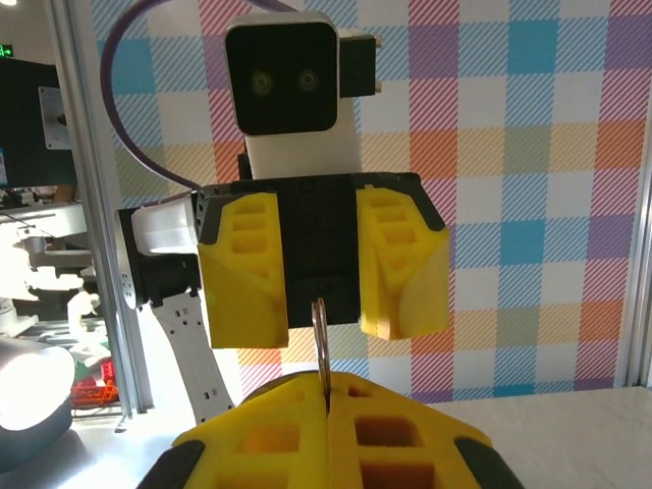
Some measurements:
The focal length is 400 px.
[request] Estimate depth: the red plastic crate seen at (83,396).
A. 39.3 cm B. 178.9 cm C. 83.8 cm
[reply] C
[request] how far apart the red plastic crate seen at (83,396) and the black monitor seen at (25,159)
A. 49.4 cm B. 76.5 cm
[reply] A
